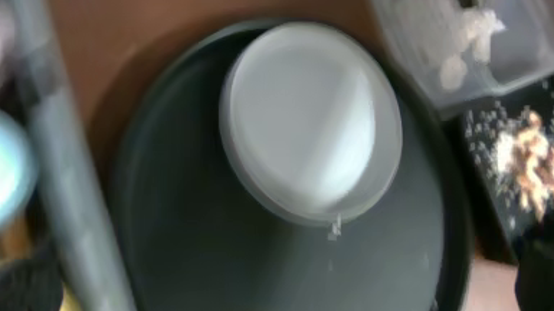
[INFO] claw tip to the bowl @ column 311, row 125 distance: 14.1 inches.
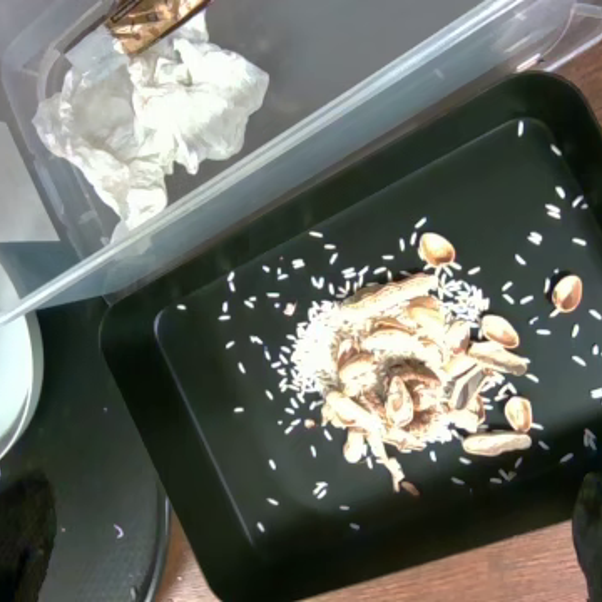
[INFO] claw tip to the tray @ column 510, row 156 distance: 9.0 inches.
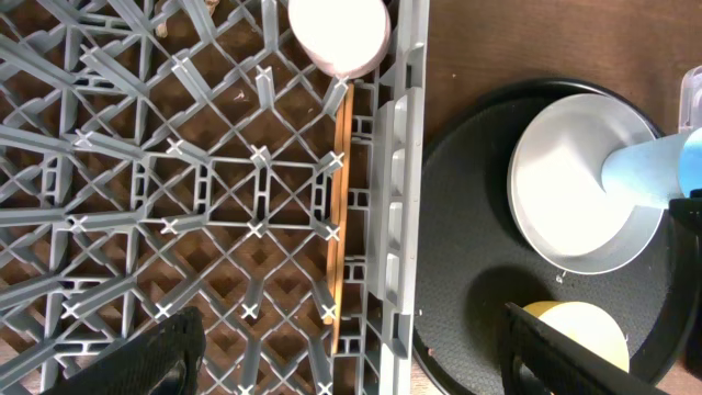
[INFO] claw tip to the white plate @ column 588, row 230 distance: 15.4 inches.
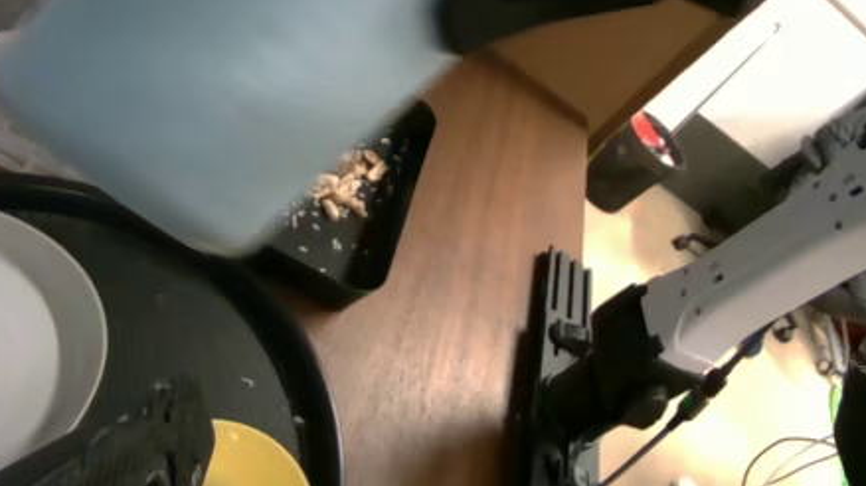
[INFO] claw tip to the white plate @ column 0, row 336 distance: 15.9 inches.
